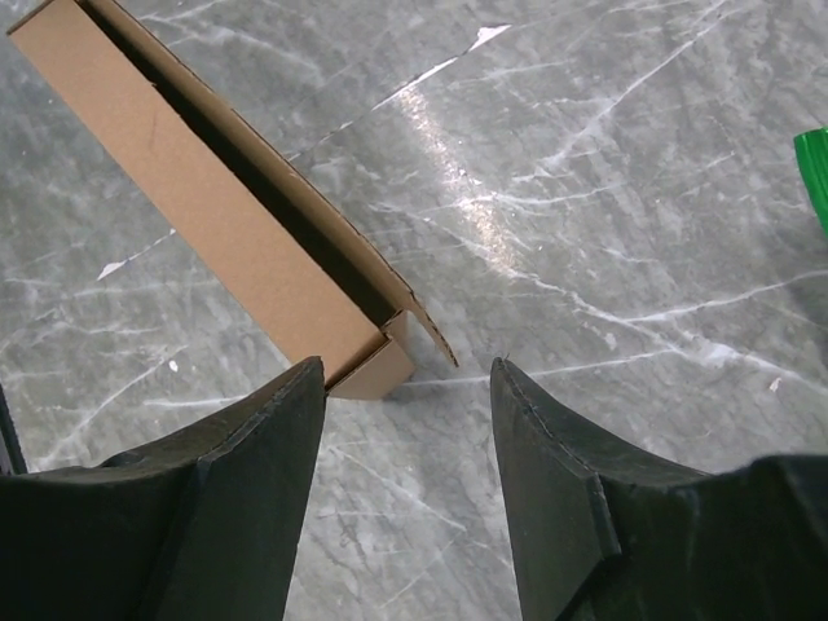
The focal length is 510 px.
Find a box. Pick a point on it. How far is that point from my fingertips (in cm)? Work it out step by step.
Where the fingertips would meet: at (405, 371), depth ~ 14.9 cm
Box: at (312, 281), depth ~ 17.8 cm
Ahead = object depth - fingertip depth = 17.8 - 14.9 = 2.9 cm
Right of the fingertips ~ -3.4 cm
Down from the fingertips ~ -2.8 cm
Total distance = sqrt(ahead**2 + right**2 + down**2) = sqrt(2.9**2 + (-3.4)**2 + (-2.8)**2) = 5.3 cm
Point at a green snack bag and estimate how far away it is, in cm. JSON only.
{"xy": [809, 161], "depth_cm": 20.6}
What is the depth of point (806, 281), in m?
0.265
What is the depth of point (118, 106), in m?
0.195
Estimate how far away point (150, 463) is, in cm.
7.3
